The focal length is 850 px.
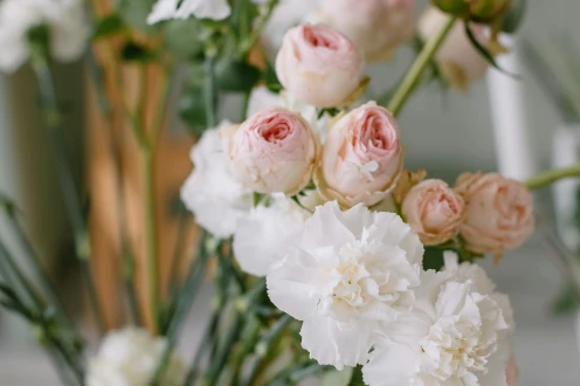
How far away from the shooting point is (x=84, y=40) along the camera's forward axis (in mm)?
603

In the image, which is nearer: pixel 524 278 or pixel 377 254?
pixel 377 254

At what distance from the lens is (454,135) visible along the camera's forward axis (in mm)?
1631

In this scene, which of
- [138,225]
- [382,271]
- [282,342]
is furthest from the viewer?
[138,225]

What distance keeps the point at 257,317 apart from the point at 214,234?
0.06 m

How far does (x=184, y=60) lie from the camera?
501mm

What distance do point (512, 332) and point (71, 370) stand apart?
0.27 meters

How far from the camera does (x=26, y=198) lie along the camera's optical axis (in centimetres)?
135

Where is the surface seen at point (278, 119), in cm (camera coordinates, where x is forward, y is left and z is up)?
(32, 0, 3)

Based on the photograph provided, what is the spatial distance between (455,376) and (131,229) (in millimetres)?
1035

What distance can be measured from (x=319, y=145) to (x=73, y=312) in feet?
4.16

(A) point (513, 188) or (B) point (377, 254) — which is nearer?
(B) point (377, 254)

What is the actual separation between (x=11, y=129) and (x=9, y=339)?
38 centimetres

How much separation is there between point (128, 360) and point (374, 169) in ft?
0.89

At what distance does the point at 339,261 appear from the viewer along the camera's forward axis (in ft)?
0.97

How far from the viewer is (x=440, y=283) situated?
312mm

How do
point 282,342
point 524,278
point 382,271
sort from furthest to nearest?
point 524,278
point 282,342
point 382,271

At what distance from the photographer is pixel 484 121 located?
1.61 metres

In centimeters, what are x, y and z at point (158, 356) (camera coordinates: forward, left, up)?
(53, 8, -10)

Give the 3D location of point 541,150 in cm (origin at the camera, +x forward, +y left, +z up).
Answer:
(162, -49, 8)

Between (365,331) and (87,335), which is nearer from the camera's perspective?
(365,331)

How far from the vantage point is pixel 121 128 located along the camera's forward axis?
4.27 ft

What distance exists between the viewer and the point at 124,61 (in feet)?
1.77
